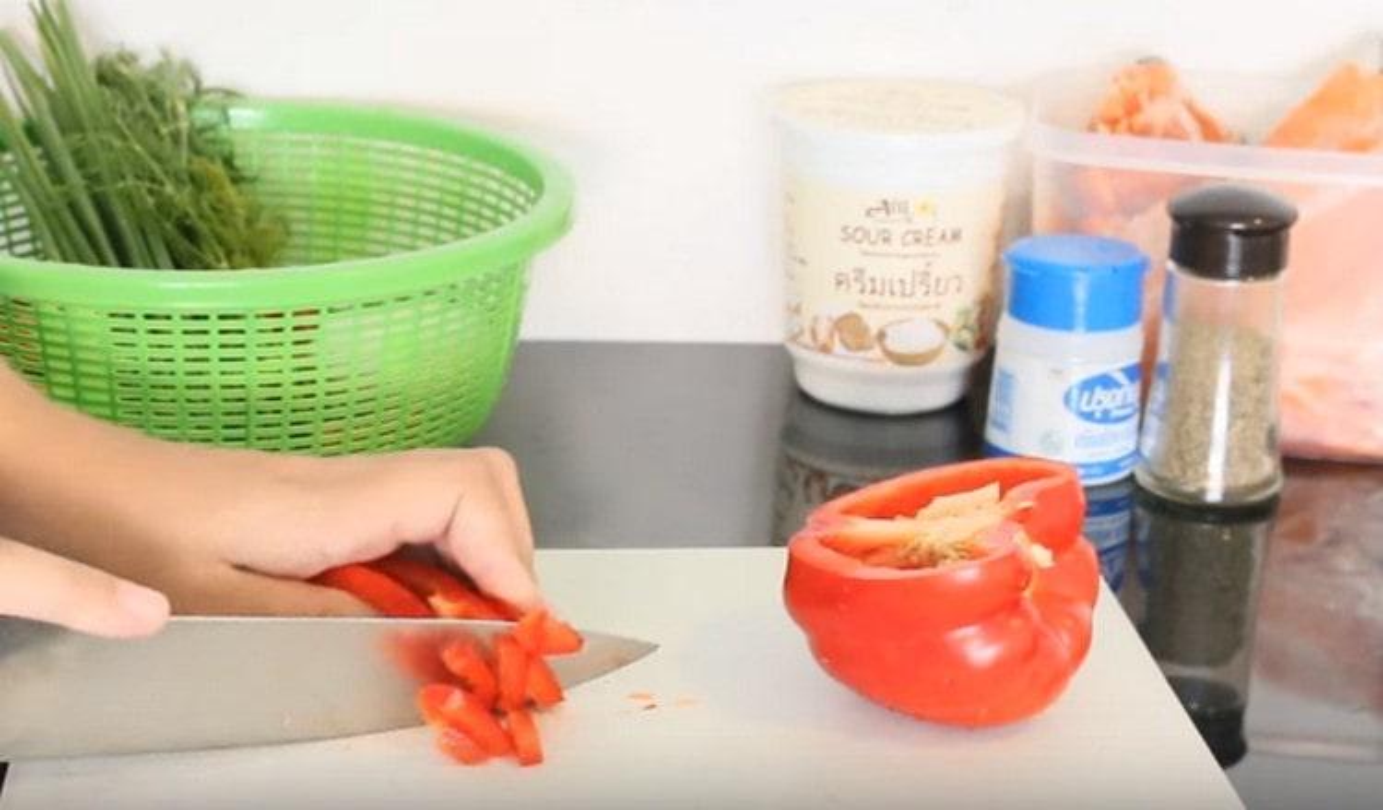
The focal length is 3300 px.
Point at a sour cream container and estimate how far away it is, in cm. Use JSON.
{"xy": [893, 235], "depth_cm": 114.8}
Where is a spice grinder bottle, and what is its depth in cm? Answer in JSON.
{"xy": [1217, 349], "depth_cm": 110.8}
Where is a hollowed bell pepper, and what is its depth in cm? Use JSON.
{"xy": [950, 591], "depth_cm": 96.0}
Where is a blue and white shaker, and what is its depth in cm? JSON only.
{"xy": [1070, 355], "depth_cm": 111.0}
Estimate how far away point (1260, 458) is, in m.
1.12
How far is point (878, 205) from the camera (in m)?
1.15
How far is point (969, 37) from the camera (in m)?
1.22
